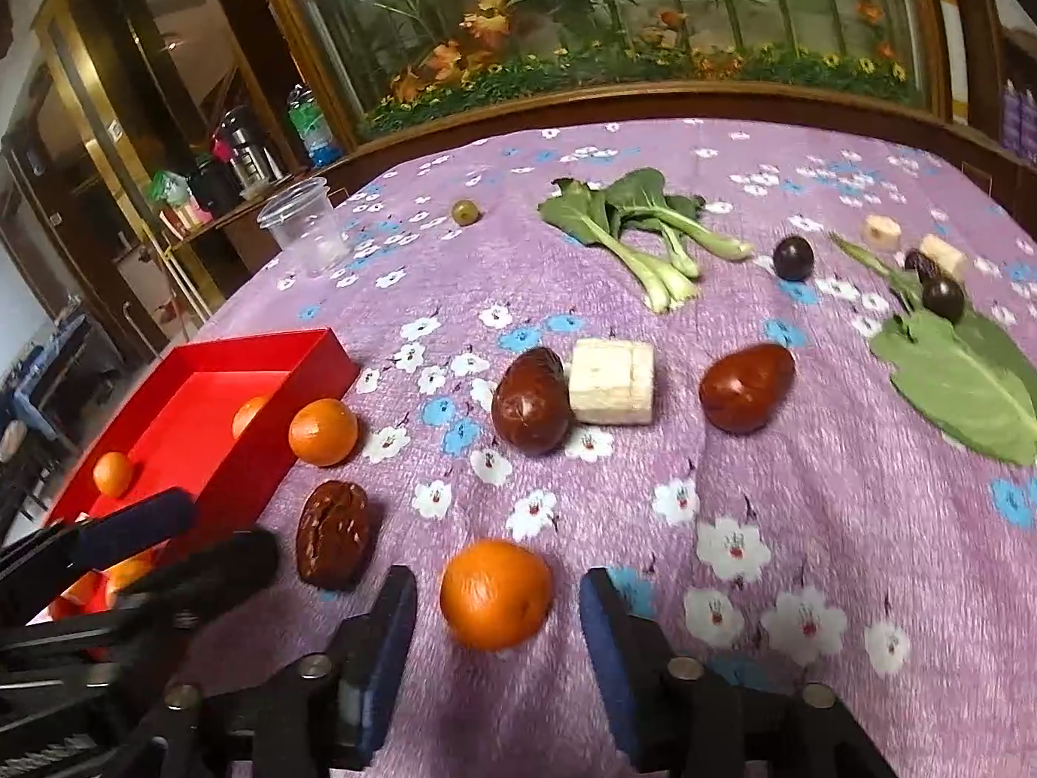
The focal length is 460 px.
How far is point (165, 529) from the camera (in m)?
0.148
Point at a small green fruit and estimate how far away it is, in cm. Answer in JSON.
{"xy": [466, 212], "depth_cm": 35.4}
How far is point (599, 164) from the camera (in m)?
0.389
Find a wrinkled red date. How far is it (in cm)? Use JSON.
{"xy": [336, 524], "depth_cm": 16.2}
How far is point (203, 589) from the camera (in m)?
0.093
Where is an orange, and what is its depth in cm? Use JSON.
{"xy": [495, 592], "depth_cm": 12.0}
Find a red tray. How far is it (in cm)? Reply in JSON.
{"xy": [173, 429], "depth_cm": 30.3}
